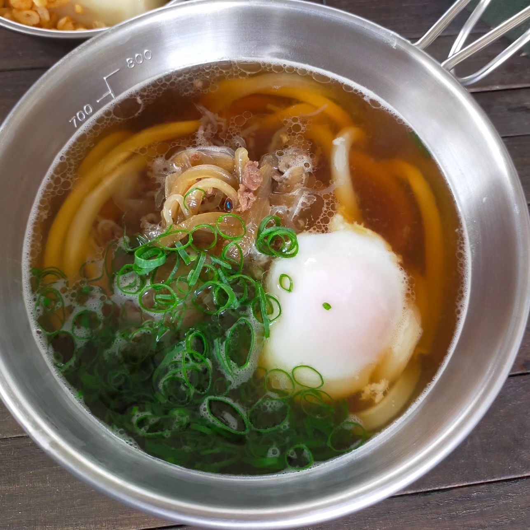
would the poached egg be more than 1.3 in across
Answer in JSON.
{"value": true}
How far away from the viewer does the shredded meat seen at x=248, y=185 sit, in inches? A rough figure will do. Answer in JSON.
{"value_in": 8}
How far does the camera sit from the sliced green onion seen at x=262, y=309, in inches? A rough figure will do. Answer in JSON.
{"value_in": 7}
